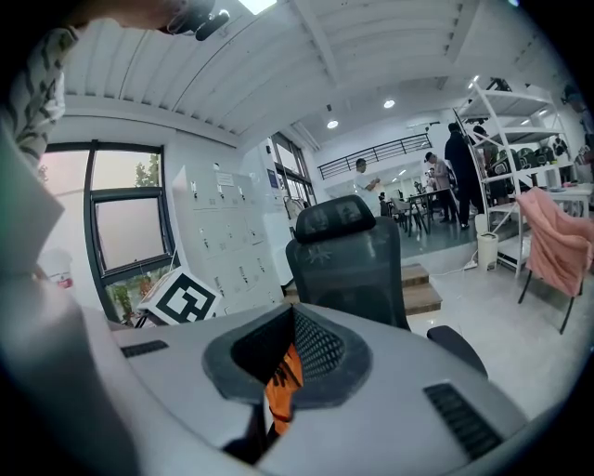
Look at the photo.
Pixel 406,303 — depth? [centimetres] 100 cm, roughly.
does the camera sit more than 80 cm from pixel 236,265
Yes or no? yes
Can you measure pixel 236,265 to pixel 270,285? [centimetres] It's about 56 cm.
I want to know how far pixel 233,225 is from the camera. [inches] I'd say 55 in.
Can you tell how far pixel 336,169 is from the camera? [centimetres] I'd say 482 cm.
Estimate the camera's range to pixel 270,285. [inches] Depth: 66 in.
